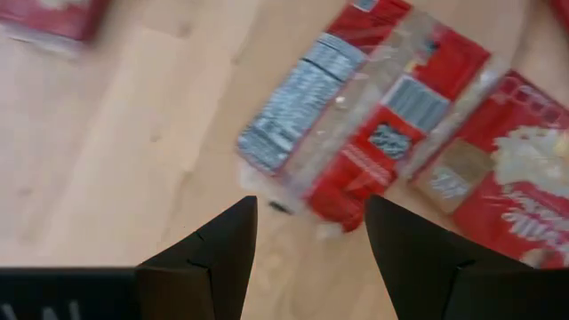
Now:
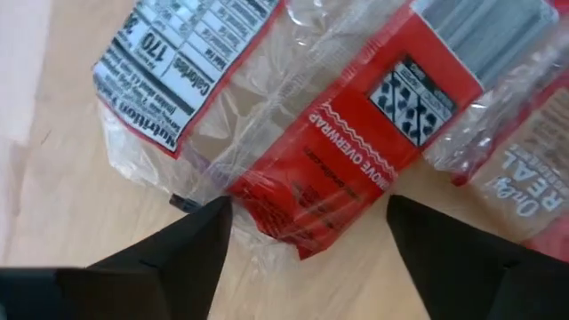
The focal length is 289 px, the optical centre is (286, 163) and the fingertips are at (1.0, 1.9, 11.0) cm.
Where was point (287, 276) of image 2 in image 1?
[337, 243]
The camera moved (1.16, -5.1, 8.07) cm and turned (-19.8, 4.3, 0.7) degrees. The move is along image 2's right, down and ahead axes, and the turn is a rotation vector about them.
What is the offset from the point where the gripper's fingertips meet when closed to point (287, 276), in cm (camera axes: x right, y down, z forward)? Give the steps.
Same point in image 1: (337, 243)
Lens distortion: small
Corrected for the turn = (337, 243) rotated by (19.8, -4.3, -0.7) degrees = (314, 140)
Disparity in y = 140 - 276 = -136 px
Pixels from centre = 140 - 163 = -23 px
Depth = (focal length · move down - pixels from centre · move ahead) / disparity = (289 · (-5.1) - (-23) · 8.07) / (-136) = (-1473.9 - (-185.61)) / (-136) = -1288.29 / (-136) = 9.5 cm
Right of the camera = (x - centre x) · depth / focal length = (287 - 286) · 9.5 / 289 = 0.0 cm
Down from the camera = (y - centre y) · depth / focal length = (276 - 163) · 9.5 / 289 = 3.7 cm
Offset = (right, down, depth) - fingertips = (0.0, 3.7, 9.5) - (1.0, 1.9, 11.0) = (-1.0, 1.8, -1.5) cm
Between the fingers? maybe
